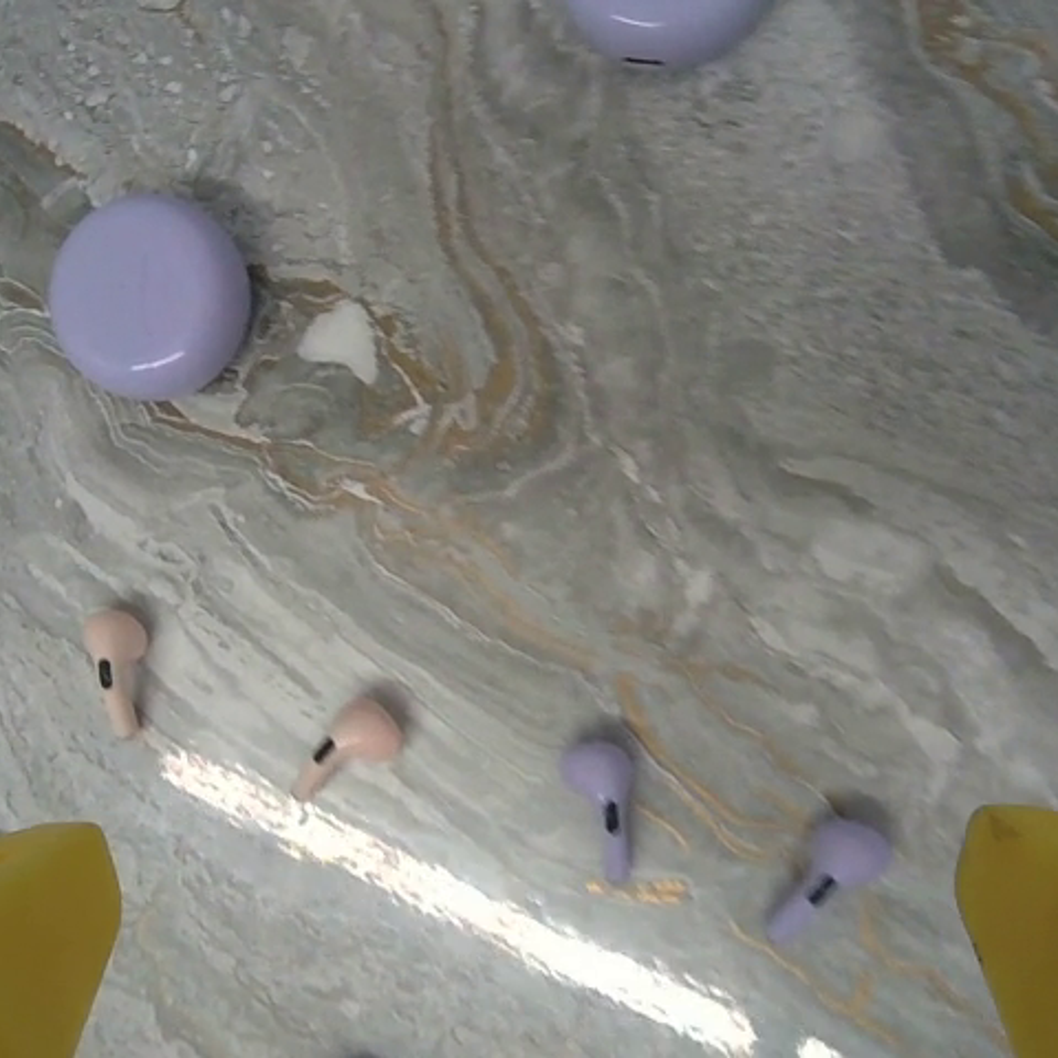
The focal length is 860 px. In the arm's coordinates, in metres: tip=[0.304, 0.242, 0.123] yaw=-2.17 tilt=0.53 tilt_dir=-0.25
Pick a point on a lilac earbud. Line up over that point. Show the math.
Lilac earbud: at (600, 770)
Going straight down, the gripper lands at: (626, 705)
Error right in the picture ~ -0.005 m
Error up in the picture ~ -0.013 m
Picture right, in the arm's axes = (cos(yaw), sin(yaw)) = (cos(-2.17), sin(-2.17)) = (-0.564, -0.826)
Picture up, in the arm's axes = (-sin(yaw), cos(yaw)) = (0.826, -0.564)
Move = error right * picture right + error up * picture up = -0.005 * (-0.564, -0.826) + (-0.013) * (0.826, -0.564) = (-0.008, 0.011) m
Goal = tip + move = (0.304, 0.242) + (-0.008, 0.011) = (0.296, 0.253) m
Distance to move = sqrt((-0.008)**2 + 0.011**2) = 0.014 m
Lined up before the move (within 0.02 m)? 0.014 < 0.02, so yes
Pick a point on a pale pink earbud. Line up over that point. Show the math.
Pale pink earbud: at (364, 732)
Going straight down, the gripper lands at: (626, 705)
Error right in the picture ~ -0.059 m
Error up in the picture ~ -0.005 m
Picture right, in the arm's axes = (cos(yaw), sin(yaw)) = (cos(-2.17), sin(-2.17)) = (-0.564, -0.826)
Picture up, in the arm's axes = (-sin(yaw), cos(yaw)) = (0.826, -0.564)
Move = error right * picture right + error up * picture up = -0.059 * (-0.564, -0.826) + (-0.005) * (0.826, -0.564) = (0.029, 0.052) m
Goal = tip + move = (0.304, 0.242) + (0.029, 0.052) = (0.333, 0.294) m
Distance to move = sqrt(0.029**2 + 0.052**2) = 0.060 m
Lined up before the move (within 0.02 m)? 0.060 >= 0.02, so no
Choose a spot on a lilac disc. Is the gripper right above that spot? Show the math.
Lilac disc: at (150, 287)
Going straight down, the gripper lands at: (626, 705)
Error right in the picture ~ -0.107 m
Error up in the picture ~ 0.099 m
Picture right, in the arm's axes = (cos(yaw), sin(yaw)) = (cos(-2.17), sin(-2.17)) = (-0.564, -0.826)
Picture up, in the arm's axes = (-sin(yaw), cos(yaw)) = (0.826, -0.564)
Move = error right * picture right + error up * picture up = -0.107 * (-0.564, -0.826) + 0.099 * (0.826, -0.564) = (0.142, 0.033) m
Goal = tip + move = (0.304, 0.242) + (0.142, 0.033) = (0.446, 0.275) m
Distance to move = sqrt(0.142**2 + 0.033**2) = 0.146 m
Lined up (within 0.02 m)? 0.146 >= 0.02, so no
